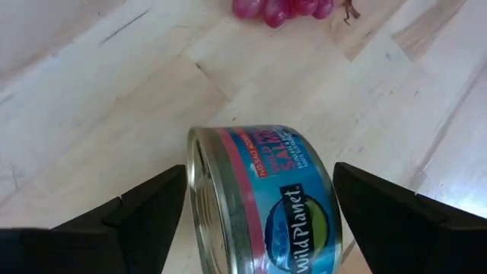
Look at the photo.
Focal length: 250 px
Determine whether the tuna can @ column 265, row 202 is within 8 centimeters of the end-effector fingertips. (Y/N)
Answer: Y
